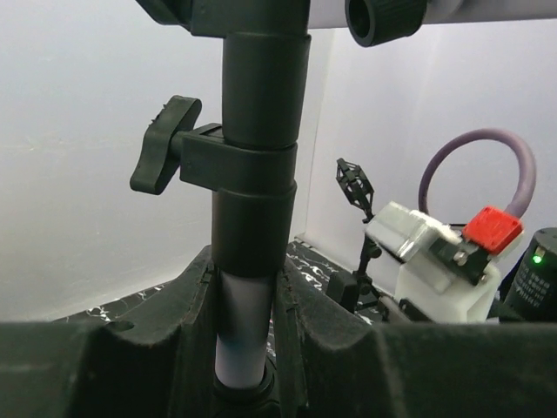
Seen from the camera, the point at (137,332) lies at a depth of 6.7 cm.
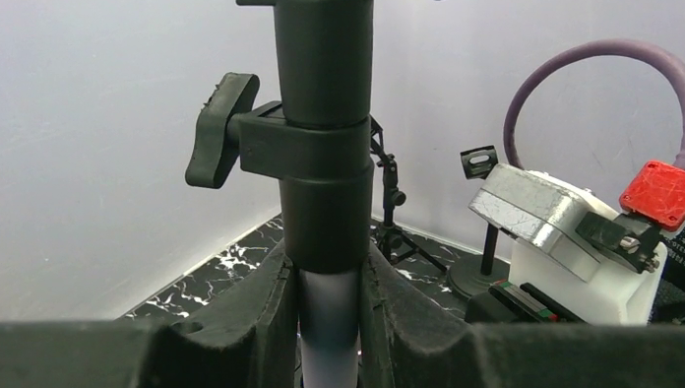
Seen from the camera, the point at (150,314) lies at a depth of 62.6 cm.
